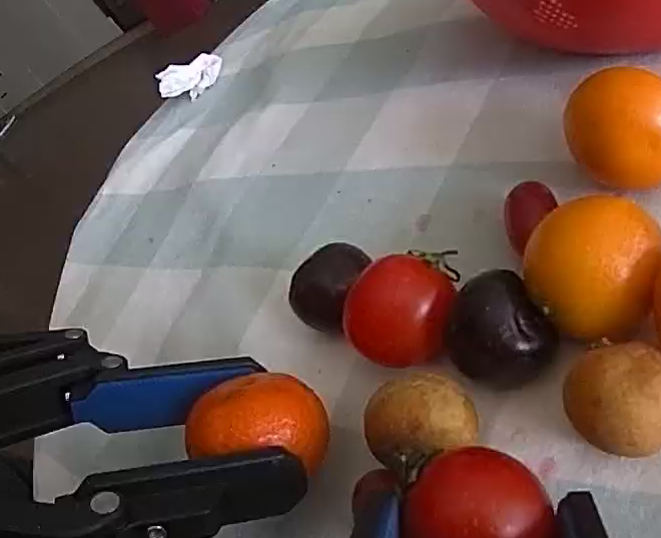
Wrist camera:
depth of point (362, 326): 170 millimetres.
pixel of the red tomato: (479, 514)
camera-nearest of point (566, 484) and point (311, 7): Point (566, 484).
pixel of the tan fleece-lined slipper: Tan fleece-lined slipper not visible.
